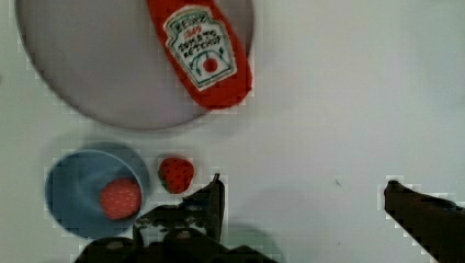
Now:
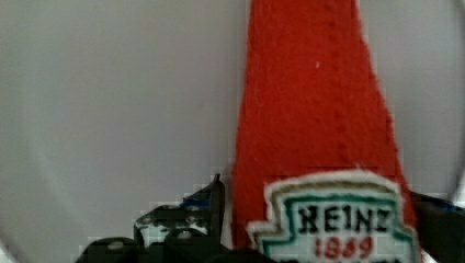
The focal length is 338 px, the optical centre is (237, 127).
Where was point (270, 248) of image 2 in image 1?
out of view
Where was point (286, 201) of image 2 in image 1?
out of view
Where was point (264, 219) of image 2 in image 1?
out of view
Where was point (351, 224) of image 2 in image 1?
out of view
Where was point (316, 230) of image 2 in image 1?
out of view
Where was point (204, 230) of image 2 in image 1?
on the gripper
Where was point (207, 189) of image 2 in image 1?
on the gripper
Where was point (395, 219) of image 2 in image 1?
out of view
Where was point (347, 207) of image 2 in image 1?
out of view
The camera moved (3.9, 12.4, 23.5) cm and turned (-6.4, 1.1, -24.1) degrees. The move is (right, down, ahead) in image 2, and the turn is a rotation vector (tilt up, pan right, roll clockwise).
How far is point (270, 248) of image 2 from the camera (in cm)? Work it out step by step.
In image 1: out of view, so can't triangulate
Estimated depth: about 12.7 cm
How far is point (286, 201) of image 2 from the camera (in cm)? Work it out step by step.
In image 1: out of view, so can't triangulate
Estimated depth: about 12.8 cm
